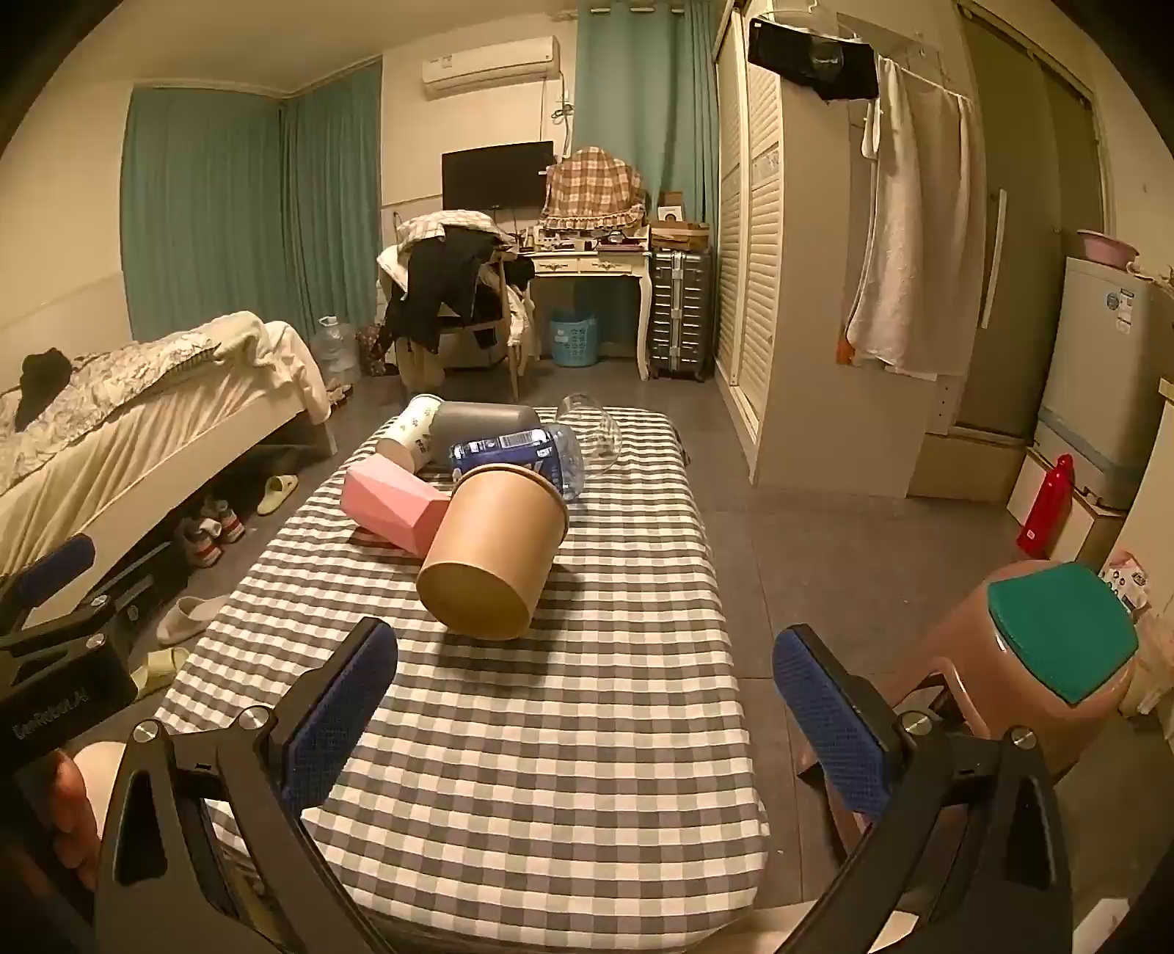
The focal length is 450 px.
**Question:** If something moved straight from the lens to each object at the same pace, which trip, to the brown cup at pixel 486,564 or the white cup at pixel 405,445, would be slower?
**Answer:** the white cup

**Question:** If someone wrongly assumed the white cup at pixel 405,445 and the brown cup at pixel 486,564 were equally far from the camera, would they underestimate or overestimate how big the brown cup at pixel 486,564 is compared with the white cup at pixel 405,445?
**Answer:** overestimate

